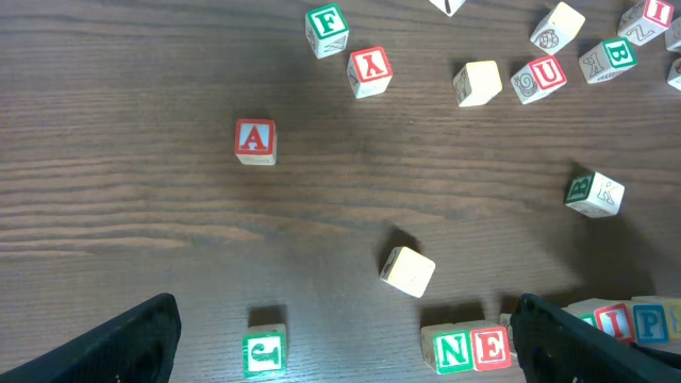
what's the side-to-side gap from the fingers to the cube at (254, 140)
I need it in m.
Left 0.07 m.
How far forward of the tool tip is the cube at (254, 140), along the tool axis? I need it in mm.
194 mm.
